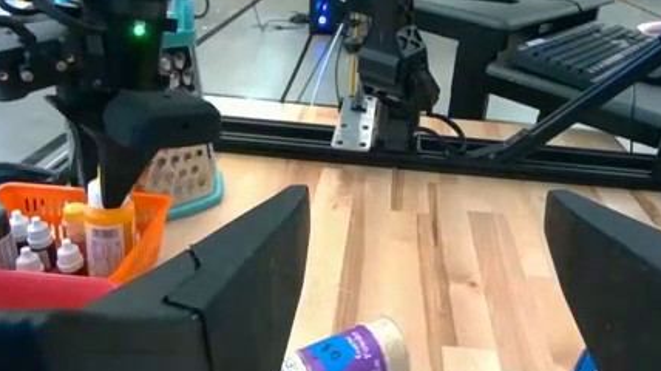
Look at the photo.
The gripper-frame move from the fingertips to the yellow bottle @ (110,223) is 220 mm to the left, 147 mm down and 232 mm forward.
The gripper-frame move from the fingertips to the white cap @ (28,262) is 280 mm to the left, 173 mm down and 218 mm forward.
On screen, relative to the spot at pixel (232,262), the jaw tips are higher.
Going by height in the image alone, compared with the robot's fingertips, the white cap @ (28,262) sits lower.
